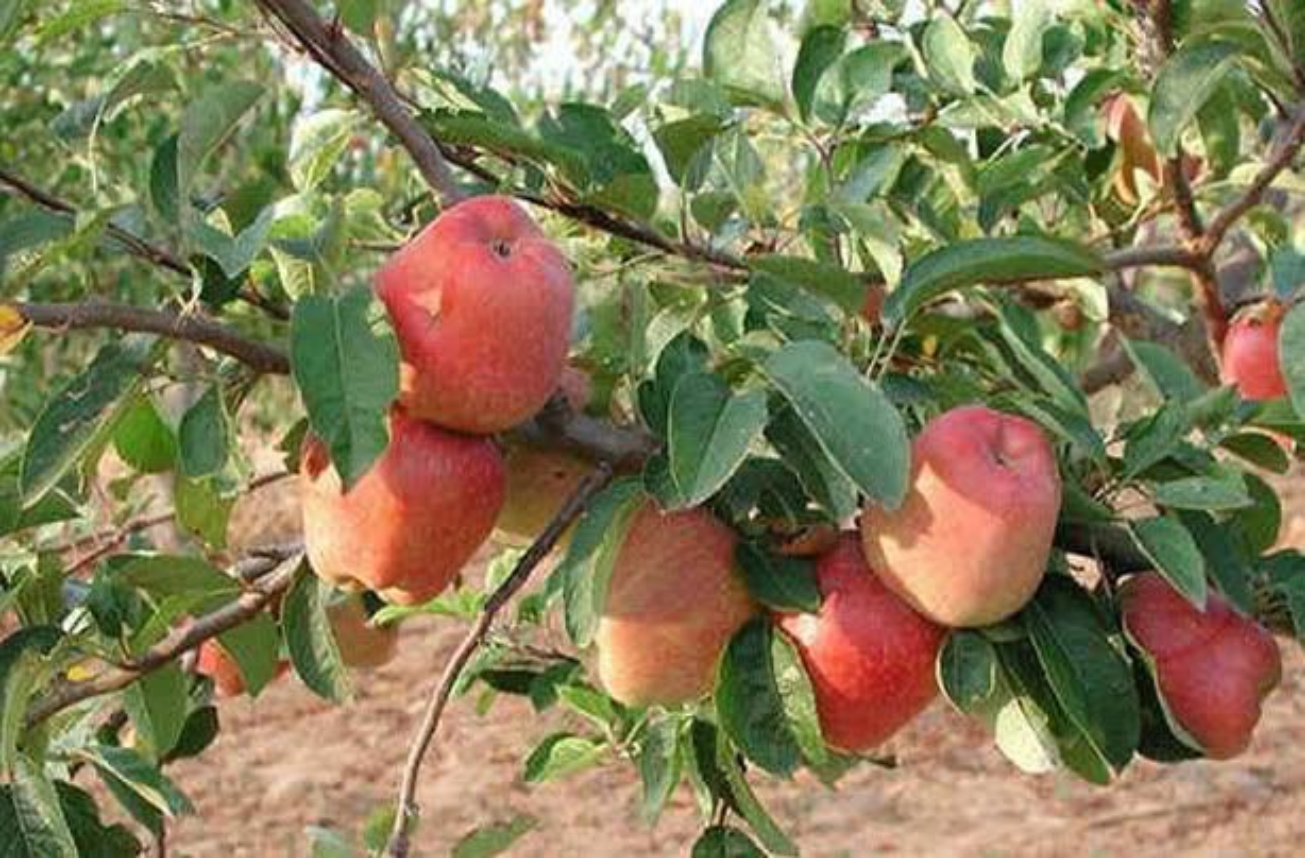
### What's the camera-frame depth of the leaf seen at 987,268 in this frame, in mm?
1198 mm

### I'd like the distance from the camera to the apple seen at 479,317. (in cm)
112.6 cm

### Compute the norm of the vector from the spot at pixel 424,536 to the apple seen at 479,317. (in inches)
3.5 in

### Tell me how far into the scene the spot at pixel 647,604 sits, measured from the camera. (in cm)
122.2 cm

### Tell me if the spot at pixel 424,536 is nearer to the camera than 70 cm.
no

